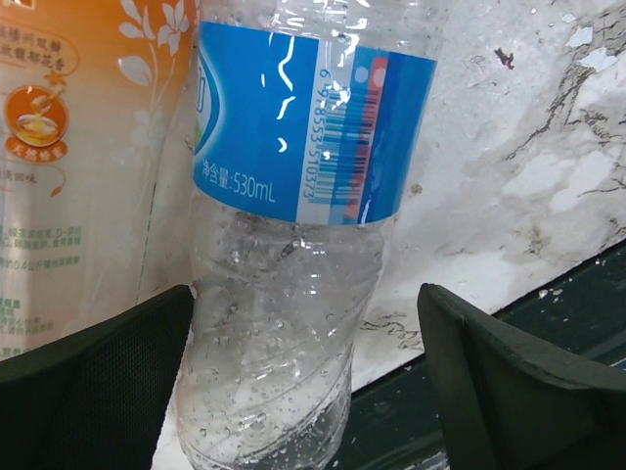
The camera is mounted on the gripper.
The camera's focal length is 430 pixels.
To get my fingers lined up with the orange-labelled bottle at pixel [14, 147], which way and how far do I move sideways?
0.058 m to the left or so.
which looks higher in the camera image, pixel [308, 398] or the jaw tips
The jaw tips are higher in the camera image.
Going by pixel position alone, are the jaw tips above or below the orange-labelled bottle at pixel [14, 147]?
The jaw tips appear below the orange-labelled bottle at pixel [14, 147] in the camera image.
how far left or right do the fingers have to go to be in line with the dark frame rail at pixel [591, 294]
0.126 m to the right or so.
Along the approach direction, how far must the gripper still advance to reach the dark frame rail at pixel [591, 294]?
About 0.019 m, forward only.
